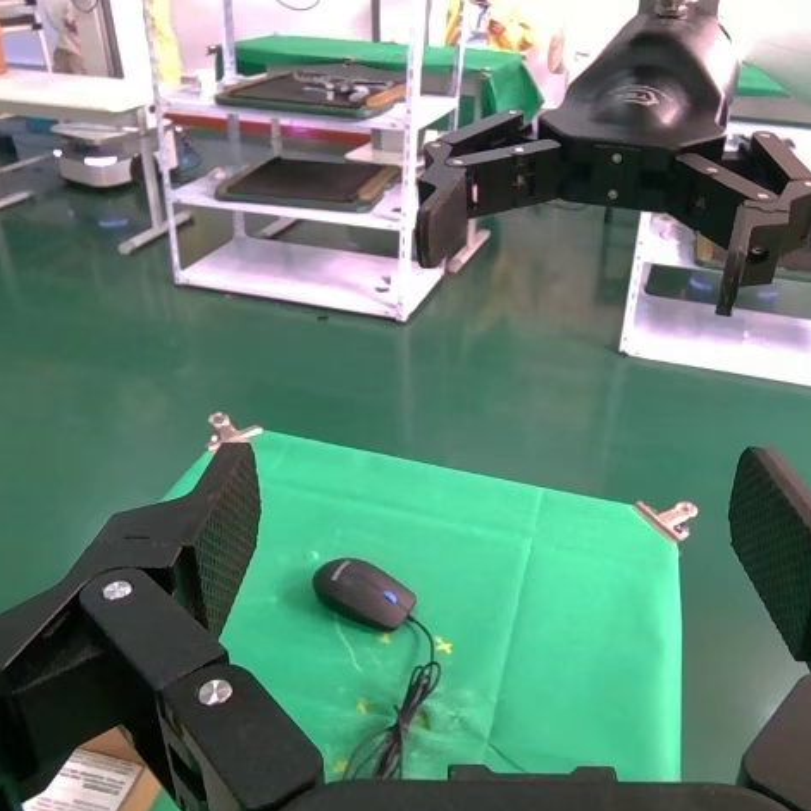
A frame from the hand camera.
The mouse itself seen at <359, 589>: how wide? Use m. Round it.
0.05m
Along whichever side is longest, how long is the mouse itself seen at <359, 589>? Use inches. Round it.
4in
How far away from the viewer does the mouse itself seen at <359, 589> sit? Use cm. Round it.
73cm
